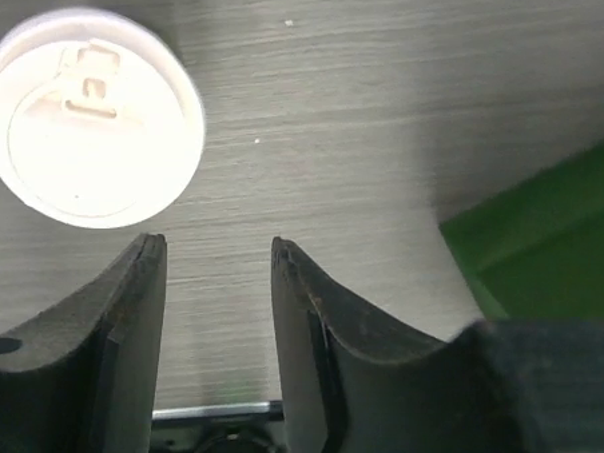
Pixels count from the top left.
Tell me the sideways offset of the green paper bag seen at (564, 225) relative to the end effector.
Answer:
19.3cm to the right.
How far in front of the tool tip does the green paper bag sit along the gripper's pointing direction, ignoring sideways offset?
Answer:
Roughly 8.4cm.
